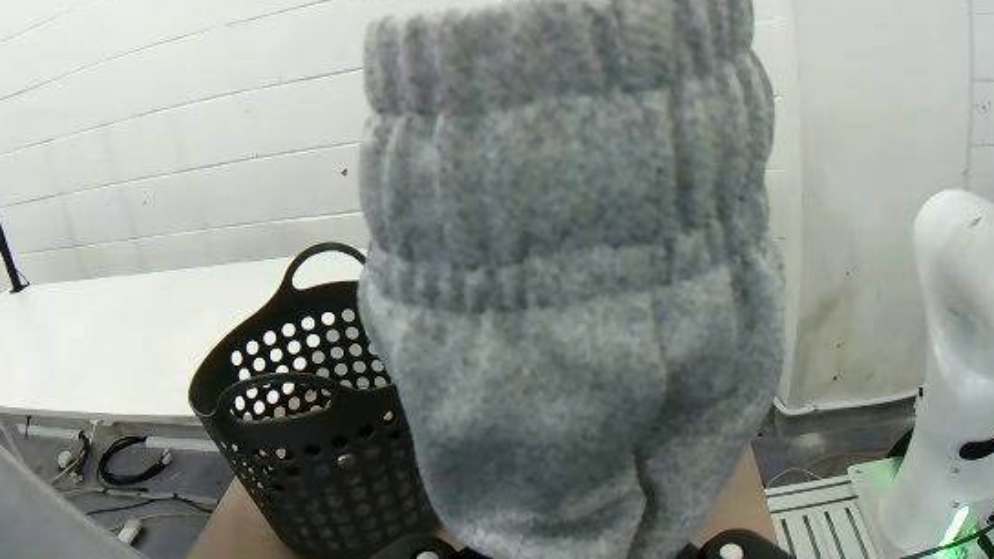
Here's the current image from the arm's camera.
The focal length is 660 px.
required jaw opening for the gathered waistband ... 1.3 inches
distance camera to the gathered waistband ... 2.7 inches
